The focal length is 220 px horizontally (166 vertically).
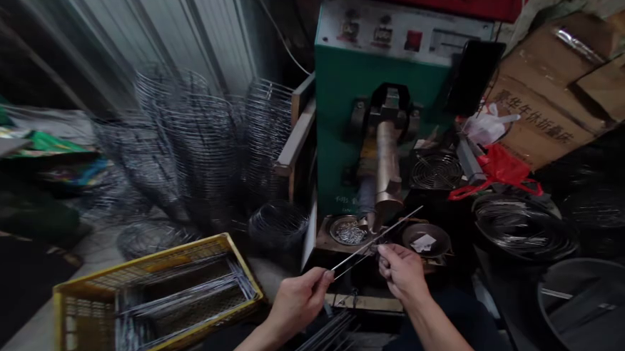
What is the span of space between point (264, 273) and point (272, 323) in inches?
32.64

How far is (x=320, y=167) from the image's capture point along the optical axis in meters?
0.792

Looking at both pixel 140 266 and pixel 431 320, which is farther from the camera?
pixel 140 266

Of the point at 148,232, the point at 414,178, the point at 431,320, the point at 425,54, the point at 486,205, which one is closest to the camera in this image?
the point at 431,320

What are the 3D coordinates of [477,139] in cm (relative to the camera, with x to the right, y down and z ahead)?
(49.2, -14.8, 60.5)

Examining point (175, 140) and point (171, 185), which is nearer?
point (175, 140)

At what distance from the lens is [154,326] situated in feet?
2.873

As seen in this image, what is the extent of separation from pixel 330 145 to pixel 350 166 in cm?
11.2

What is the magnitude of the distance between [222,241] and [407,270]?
2.854ft

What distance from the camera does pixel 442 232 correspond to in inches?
30.32

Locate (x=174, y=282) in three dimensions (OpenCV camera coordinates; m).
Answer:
(-0.567, 0.600, 1.030)

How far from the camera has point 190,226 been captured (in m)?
1.172

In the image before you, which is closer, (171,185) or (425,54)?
(425,54)

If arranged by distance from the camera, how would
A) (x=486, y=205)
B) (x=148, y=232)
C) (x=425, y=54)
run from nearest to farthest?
(x=425, y=54) → (x=486, y=205) → (x=148, y=232)

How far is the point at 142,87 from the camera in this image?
94.9cm

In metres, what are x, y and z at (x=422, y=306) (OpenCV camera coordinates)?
(0.159, 0.255, 0.270)

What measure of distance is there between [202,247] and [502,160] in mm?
1263

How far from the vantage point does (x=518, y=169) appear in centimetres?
73.9

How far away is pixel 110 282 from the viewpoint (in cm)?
94.0

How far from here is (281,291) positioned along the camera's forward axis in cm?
30.1

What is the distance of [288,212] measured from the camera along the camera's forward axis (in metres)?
0.983

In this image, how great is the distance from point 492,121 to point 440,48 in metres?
0.295

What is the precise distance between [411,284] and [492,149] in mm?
850
